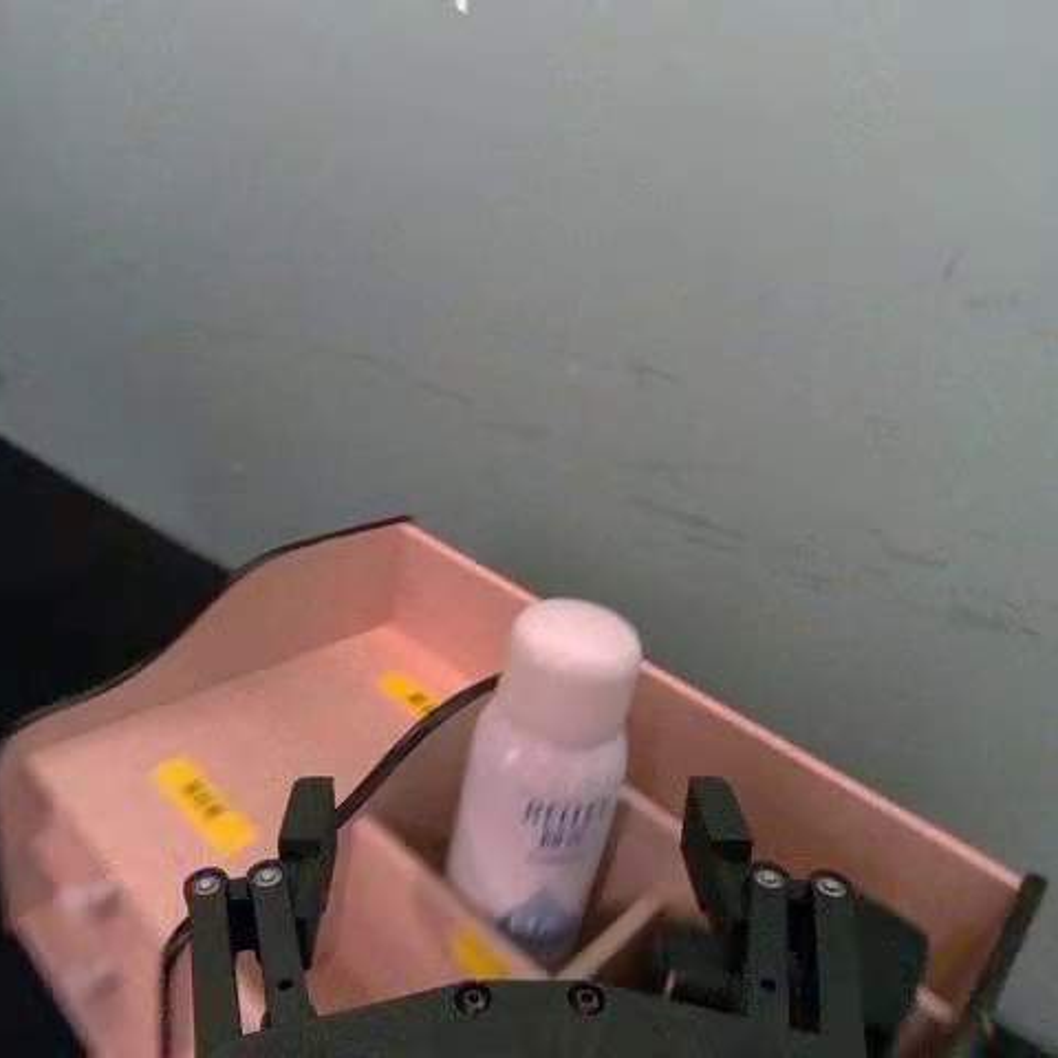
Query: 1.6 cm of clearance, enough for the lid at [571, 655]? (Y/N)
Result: N
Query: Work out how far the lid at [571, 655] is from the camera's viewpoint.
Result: 21.9 cm
